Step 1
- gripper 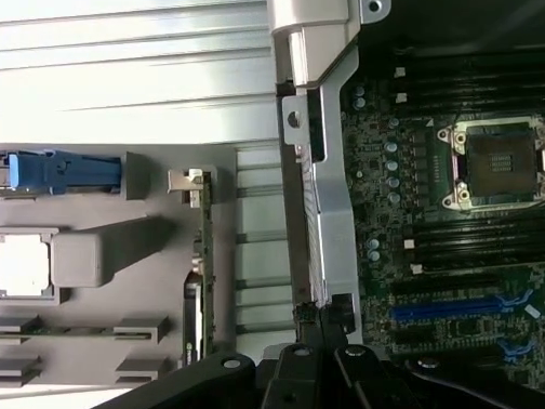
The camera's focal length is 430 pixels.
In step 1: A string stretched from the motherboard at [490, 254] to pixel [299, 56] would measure 0.24 m.
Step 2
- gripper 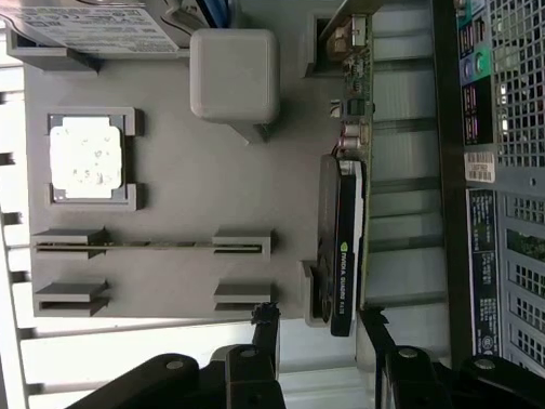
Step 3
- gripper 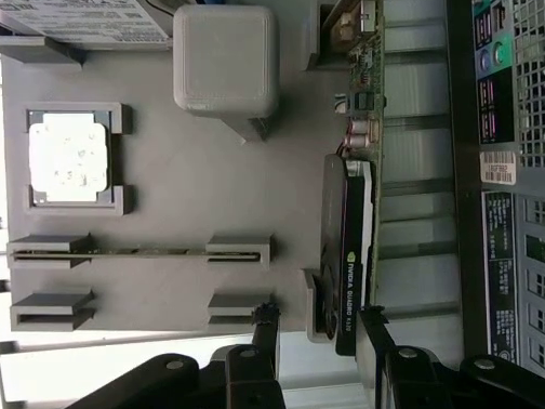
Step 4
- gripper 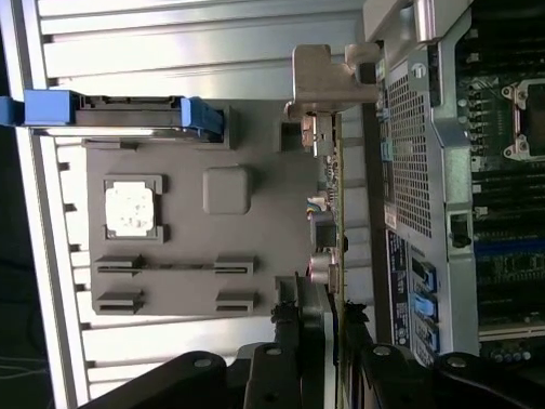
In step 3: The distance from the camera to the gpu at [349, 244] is 0.18 m.
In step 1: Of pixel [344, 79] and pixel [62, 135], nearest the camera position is pixel [344, 79].
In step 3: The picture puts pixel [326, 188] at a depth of 0.22 m.
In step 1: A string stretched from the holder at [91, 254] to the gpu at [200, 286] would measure 0.09 m.
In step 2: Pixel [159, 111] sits 0.28 m from the camera.
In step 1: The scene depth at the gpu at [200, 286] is 0.30 m.
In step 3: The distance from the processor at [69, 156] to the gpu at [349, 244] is 0.17 m.
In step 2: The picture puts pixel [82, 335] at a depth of 0.30 m.
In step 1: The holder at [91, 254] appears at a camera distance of 0.23 m.
